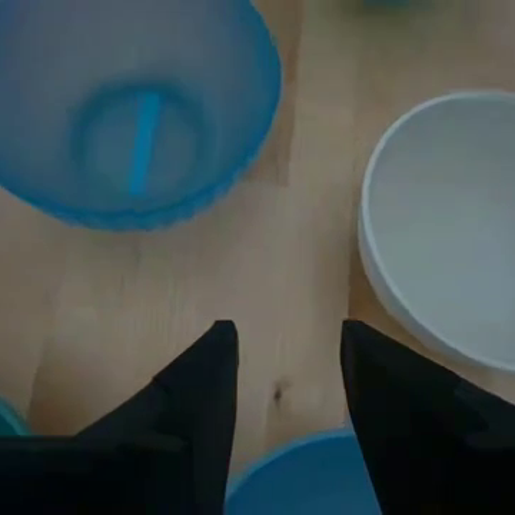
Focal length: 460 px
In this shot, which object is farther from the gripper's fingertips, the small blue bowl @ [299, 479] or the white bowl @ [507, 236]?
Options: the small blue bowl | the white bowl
the white bowl
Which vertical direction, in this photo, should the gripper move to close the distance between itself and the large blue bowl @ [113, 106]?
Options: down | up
up
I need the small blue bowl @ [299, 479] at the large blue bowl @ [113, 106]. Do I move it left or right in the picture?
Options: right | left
left
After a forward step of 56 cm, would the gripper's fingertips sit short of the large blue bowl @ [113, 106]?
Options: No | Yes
No
